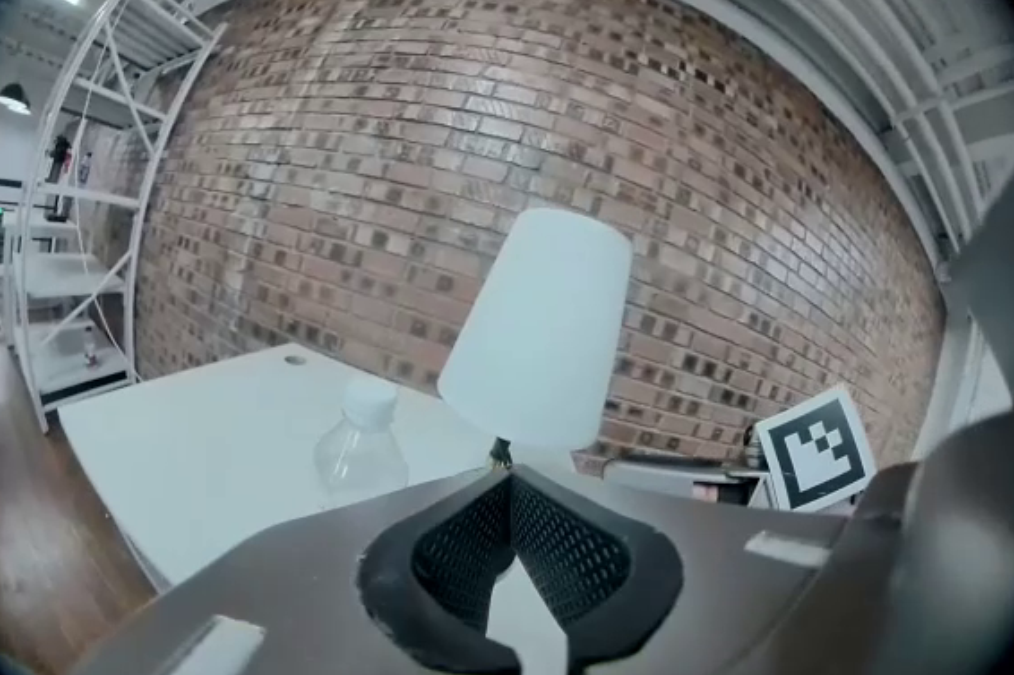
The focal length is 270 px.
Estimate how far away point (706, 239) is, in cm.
61.8
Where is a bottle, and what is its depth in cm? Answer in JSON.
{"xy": [357, 443], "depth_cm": 14.5}
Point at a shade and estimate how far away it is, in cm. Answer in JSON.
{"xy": [540, 330], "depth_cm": 18.7}
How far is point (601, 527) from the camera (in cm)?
6.1
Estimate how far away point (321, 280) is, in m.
0.663
